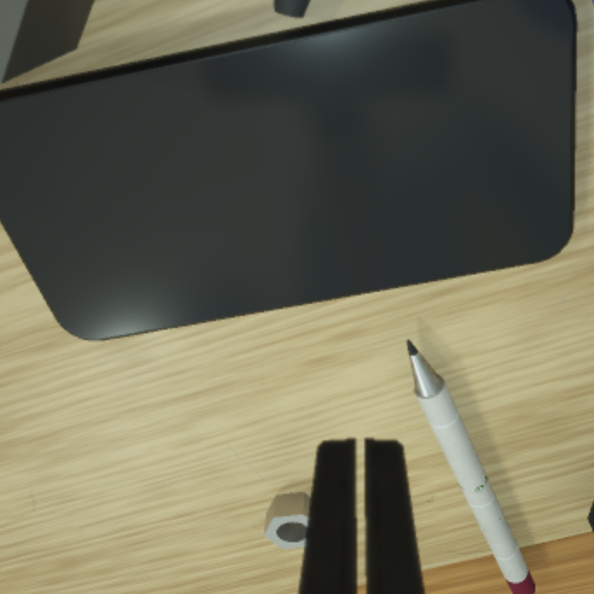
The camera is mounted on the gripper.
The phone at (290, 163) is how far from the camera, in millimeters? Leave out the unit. 143
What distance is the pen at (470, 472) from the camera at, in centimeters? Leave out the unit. 20
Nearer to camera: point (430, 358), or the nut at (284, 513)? point (430, 358)
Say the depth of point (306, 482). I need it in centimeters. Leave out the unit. 22
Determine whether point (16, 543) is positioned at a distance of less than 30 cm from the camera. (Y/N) Y.
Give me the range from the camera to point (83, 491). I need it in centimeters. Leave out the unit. 23
